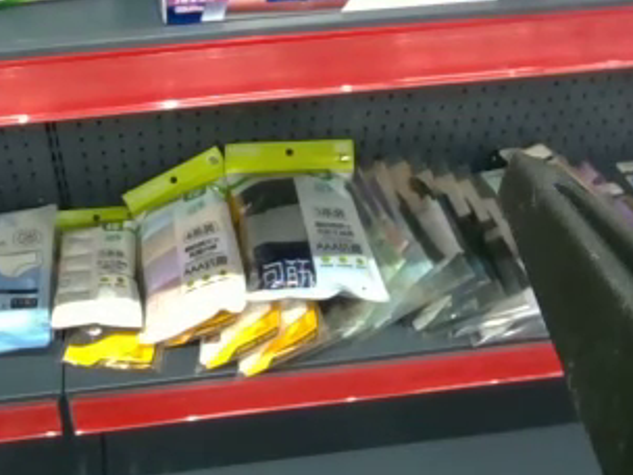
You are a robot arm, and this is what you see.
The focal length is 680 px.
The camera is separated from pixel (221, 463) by 40.2 inches.
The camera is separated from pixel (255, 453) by 40.8 inches.
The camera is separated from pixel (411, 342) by 29.6 inches.
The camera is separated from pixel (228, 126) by 32.1 inches.
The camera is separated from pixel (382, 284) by 28.1 inches.
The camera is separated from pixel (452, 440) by 42.7 inches.
